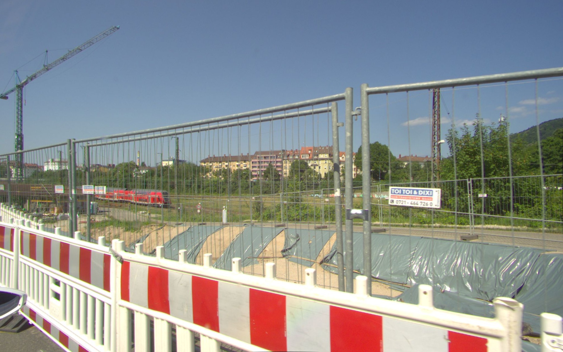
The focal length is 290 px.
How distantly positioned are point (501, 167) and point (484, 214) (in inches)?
90.4

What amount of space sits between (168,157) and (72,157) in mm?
1705

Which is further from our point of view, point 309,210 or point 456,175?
point 309,210

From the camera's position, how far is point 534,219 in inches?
474

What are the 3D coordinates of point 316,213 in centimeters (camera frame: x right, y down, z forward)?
(265, 235, 2214)

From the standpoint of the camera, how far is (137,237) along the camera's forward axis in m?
24.2

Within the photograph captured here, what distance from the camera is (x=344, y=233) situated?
41.4ft

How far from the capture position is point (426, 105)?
125 centimetres

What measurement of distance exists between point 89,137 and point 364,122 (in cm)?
294

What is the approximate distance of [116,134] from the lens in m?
2.90

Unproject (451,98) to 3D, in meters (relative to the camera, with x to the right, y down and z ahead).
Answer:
(0.72, -0.34, 1.22)

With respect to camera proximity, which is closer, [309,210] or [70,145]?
[70,145]

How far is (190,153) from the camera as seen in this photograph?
2.67 meters

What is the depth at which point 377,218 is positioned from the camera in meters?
18.6

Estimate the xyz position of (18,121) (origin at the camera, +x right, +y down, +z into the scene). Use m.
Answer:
(-65.87, -14.41, 71.96)

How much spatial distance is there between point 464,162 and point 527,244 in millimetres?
6463

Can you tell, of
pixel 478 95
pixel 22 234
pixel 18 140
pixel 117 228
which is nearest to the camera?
pixel 478 95

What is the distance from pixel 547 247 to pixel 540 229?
387 centimetres

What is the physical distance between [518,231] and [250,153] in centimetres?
1368

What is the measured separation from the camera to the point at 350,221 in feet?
64.0

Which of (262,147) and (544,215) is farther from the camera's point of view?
(544,215)

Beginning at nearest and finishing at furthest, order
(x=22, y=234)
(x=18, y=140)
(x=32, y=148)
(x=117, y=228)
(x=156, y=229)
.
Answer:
(x=22, y=234), (x=32, y=148), (x=156, y=229), (x=117, y=228), (x=18, y=140)

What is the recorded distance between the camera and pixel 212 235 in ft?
66.5
